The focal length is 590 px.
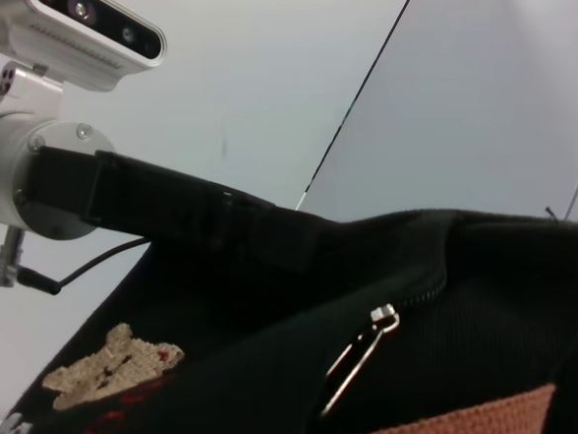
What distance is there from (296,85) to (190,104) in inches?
7.10

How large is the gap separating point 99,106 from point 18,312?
0.253 meters

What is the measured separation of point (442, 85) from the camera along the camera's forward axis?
86.2 centimetres

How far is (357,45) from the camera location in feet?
3.090

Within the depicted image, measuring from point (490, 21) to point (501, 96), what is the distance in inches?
6.04

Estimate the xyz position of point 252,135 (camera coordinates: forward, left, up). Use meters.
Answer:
(0.842, 0.052, 0.116)

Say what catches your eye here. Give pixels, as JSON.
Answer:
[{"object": "zipper", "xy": [423, 292]}]

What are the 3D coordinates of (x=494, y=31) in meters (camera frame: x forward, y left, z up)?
(0.856, -0.295, 0.267)

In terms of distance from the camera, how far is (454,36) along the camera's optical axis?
2.948 ft

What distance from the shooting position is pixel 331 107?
0.925 meters

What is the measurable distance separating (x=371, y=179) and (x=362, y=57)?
225mm

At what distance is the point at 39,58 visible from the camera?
0.342 metres

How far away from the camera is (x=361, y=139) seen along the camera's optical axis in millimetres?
907

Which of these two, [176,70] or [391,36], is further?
[391,36]

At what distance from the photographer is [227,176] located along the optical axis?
2.714 feet

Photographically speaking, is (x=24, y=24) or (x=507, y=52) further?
(x=507, y=52)

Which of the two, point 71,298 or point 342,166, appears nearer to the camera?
point 71,298

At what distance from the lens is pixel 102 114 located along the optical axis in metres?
0.706
